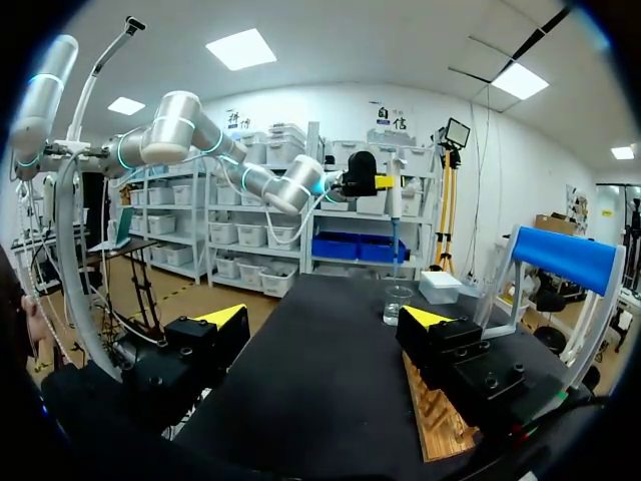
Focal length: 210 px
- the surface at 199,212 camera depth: 2.43 metres
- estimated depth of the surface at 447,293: 0.54 metres
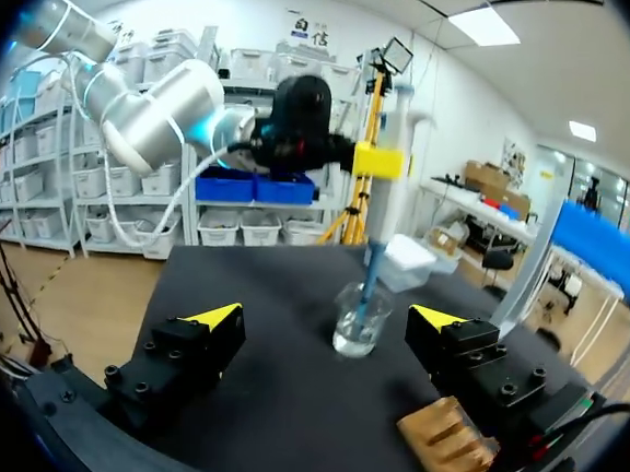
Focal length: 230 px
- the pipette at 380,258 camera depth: 0.23 metres
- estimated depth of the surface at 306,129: 0.23 metres
